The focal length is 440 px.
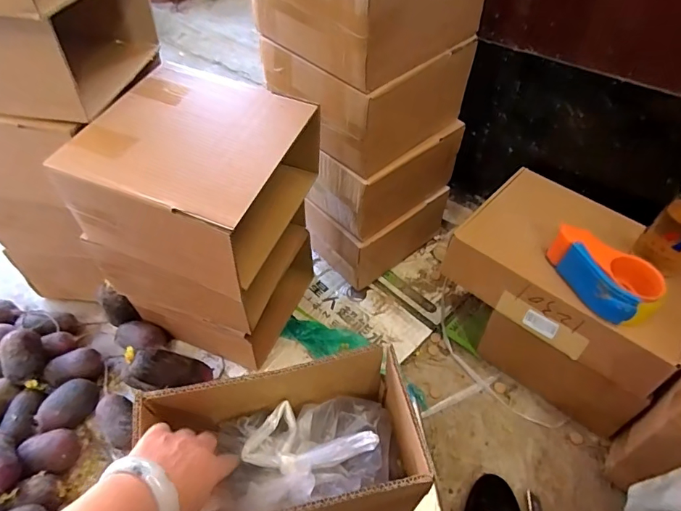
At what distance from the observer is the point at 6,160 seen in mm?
761

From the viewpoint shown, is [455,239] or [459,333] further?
[459,333]

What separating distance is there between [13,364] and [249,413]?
1.713ft

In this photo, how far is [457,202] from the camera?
3.462ft

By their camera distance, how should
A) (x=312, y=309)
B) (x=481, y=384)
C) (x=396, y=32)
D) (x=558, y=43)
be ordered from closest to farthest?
1. (x=396, y=32)
2. (x=558, y=43)
3. (x=481, y=384)
4. (x=312, y=309)

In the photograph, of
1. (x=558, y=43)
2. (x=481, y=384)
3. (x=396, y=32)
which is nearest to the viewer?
(x=396, y=32)

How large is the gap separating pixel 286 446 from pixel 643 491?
1.457ft

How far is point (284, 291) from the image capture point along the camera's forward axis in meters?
0.860

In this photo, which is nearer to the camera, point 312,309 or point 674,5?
point 674,5

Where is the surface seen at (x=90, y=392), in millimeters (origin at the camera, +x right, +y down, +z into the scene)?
(-425, 233, 765)

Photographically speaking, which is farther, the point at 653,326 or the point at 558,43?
the point at 558,43

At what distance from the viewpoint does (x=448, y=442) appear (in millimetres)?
745

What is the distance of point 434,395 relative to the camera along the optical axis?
0.799 meters

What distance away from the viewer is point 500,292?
71.0cm

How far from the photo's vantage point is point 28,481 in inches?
26.24

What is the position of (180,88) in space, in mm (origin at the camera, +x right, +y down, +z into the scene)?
(-225, -236, 634)

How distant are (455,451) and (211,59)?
157.4 centimetres

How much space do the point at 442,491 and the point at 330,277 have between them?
456 millimetres

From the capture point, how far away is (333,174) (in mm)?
769

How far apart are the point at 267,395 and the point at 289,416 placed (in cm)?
3.2

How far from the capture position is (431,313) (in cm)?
89.4

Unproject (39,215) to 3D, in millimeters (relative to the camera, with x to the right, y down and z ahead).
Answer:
(-563, -74, 844)

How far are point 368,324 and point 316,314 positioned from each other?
0.107 metres
